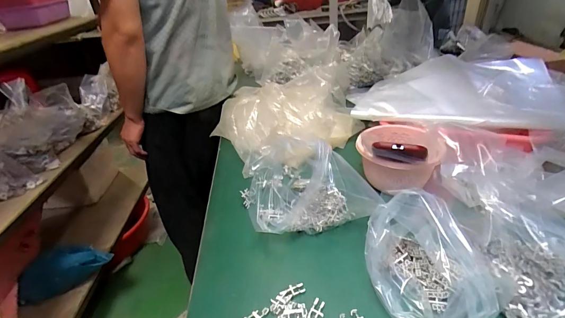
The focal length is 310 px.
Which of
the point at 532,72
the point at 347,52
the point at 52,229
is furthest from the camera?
the point at 52,229

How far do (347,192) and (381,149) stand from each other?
11.1 centimetres

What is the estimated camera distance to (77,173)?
1.37m

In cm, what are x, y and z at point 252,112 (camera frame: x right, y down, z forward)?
(-7.2, -11.1, 73.5)

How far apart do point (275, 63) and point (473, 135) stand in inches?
27.84

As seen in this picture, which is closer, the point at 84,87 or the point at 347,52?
the point at 347,52

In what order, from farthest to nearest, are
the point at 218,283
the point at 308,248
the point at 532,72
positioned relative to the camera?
the point at 532,72 → the point at 308,248 → the point at 218,283

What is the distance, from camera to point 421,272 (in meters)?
0.41

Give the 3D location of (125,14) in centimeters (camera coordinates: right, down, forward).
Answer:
(-34.0, -31.2, 67.0)

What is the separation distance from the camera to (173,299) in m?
1.25

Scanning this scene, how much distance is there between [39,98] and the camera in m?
1.08

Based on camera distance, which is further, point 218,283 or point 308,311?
point 218,283

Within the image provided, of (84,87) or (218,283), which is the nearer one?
(218,283)

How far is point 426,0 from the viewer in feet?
3.21

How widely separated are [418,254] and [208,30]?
2.478ft

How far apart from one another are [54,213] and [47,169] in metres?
0.52

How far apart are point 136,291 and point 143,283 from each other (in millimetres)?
39

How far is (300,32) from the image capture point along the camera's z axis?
1056 mm

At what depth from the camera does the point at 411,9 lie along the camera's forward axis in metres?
0.82

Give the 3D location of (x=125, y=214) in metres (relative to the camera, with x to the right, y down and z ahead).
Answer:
(-0.725, 0.256, 1.435)

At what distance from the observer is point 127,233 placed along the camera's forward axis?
1453 mm

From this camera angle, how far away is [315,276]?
427 millimetres

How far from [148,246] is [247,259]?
3.844 feet
